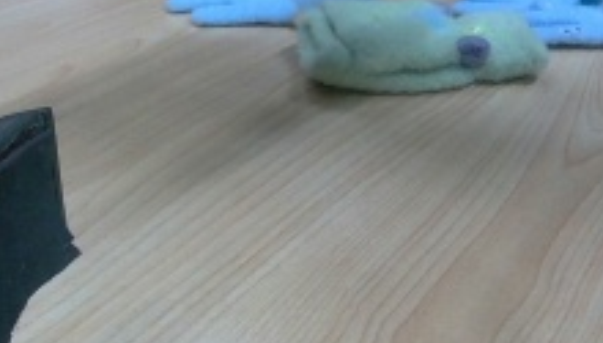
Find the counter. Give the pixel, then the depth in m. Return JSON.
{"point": [286, 240], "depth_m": 0.19}
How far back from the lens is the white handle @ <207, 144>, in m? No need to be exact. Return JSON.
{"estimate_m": null}
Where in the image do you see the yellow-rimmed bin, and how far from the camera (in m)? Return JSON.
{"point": null, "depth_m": null}
